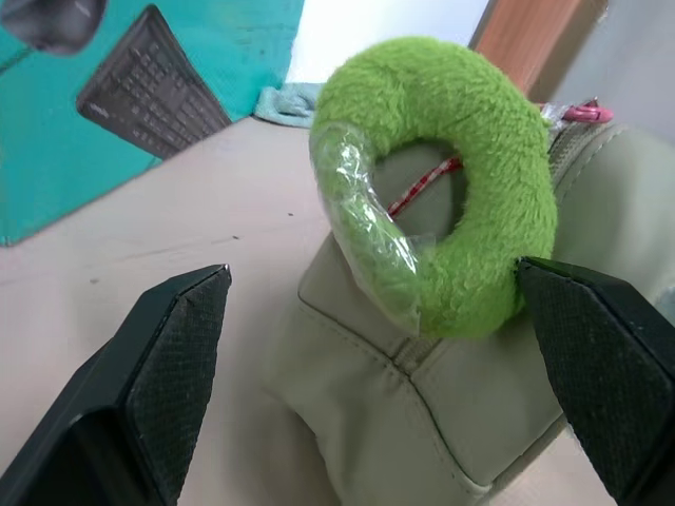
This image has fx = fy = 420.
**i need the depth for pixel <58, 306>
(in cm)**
19.9 cm

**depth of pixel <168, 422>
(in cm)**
6.6 cm

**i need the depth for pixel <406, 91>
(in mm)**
108 mm

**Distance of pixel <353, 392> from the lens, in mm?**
145 mm

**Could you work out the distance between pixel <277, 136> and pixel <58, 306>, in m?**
0.351 m

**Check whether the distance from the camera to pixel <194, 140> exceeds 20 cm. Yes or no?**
yes

